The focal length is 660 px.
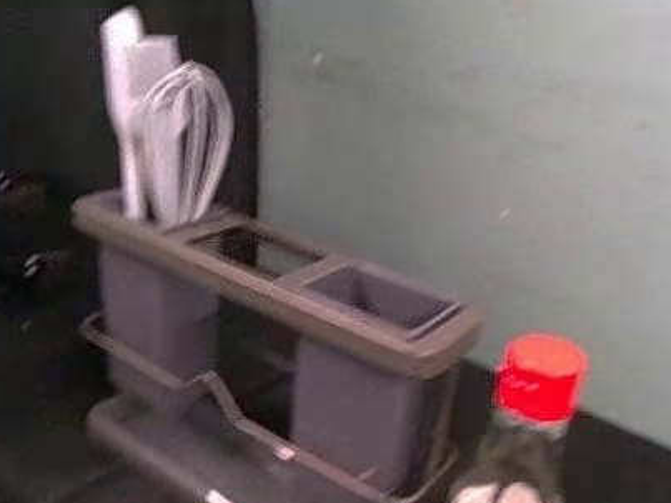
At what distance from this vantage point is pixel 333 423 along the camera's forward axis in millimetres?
308

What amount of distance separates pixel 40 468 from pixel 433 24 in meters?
0.672

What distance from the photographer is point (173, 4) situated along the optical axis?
938 mm

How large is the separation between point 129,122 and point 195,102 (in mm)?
42

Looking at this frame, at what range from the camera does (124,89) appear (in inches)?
14.26

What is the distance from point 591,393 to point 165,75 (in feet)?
2.238

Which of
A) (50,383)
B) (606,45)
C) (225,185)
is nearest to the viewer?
(50,383)

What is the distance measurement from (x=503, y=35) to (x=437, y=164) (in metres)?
0.179

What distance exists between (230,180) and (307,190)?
12.3 cm

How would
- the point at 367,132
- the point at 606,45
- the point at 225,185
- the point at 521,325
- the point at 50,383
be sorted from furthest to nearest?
the point at 225,185 → the point at 367,132 → the point at 521,325 → the point at 606,45 → the point at 50,383

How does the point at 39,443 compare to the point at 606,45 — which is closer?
the point at 39,443

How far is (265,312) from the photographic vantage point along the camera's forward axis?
0.995 feet

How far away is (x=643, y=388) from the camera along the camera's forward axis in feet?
2.562

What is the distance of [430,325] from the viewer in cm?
27.6

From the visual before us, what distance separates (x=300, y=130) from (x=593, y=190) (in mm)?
442

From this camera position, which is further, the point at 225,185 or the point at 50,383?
the point at 225,185

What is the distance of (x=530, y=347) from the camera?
0.251 m

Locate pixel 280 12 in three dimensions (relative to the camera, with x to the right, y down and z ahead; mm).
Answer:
(-78, -343, 974)

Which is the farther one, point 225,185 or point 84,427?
point 225,185

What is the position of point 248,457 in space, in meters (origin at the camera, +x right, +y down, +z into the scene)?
(-0.056, 0.133, 0.417)

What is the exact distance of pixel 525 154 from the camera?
0.801m

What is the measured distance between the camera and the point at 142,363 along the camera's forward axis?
1.248 ft

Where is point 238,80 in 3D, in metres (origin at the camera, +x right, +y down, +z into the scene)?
(-0.142, -0.251, 0.994)
